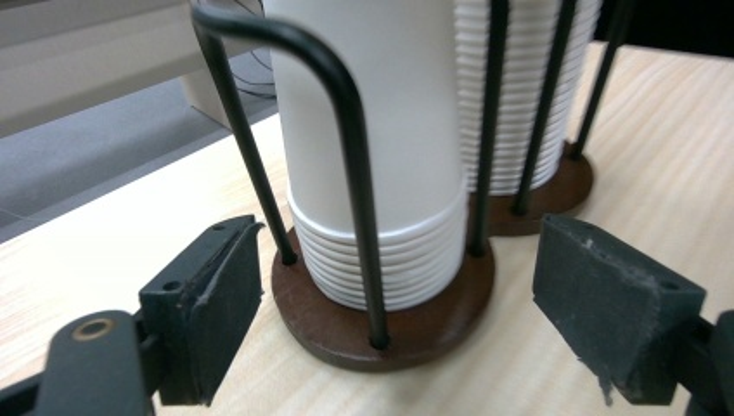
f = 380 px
[INFO] depth to the surface at (624, 349): 6.7 cm
[INFO] range the surface at (516, 351) to the surface at (376, 252): 8.4 cm
[INFO] the surface at (35, 364) depth from viewpoint: 16.7 cm
[INFO] camera-nearest of the surface at (293, 382) and the surface at (376, 252): The surface at (376, 252)
[INFO] proximity winner the surface at (696, 110) vs the surface at (516, 351): The surface at (516, 351)
